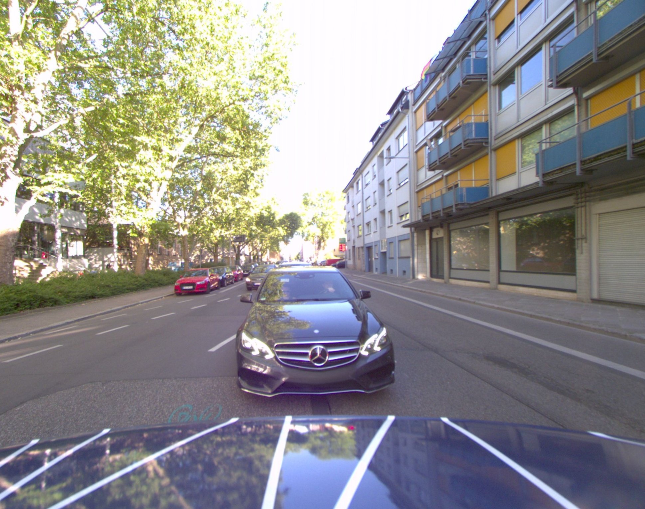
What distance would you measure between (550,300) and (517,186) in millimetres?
4463

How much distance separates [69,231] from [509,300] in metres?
35.0

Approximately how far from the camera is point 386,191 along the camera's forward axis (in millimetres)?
28633

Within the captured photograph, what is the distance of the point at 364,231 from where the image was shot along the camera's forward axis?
37212 mm

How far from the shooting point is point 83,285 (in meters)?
12.7

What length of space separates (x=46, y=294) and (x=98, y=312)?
6.24ft

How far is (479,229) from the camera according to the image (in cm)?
1633

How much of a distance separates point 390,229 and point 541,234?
11.1 meters

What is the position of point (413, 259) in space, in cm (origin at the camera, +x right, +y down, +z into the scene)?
(629, 39, 2254)

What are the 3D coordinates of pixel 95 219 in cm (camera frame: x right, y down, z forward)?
(-2942, -447, 3610)

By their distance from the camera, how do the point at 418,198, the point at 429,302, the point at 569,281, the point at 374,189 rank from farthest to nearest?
the point at 374,189
the point at 418,198
the point at 429,302
the point at 569,281

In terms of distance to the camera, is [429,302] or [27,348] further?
[429,302]

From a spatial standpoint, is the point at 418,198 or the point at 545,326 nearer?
the point at 545,326

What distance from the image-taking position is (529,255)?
1822 centimetres

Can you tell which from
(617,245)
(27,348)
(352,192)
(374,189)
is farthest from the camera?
(352,192)

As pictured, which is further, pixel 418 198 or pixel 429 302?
pixel 418 198

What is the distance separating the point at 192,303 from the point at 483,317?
35.6 ft

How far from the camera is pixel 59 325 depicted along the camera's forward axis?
8.13 m

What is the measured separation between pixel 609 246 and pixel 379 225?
2191 centimetres

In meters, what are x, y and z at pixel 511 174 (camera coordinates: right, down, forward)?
(7.30, -3.12, 13.03)

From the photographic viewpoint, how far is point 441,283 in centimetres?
1866

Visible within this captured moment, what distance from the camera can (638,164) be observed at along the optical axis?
7292mm

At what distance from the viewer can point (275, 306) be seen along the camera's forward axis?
535cm
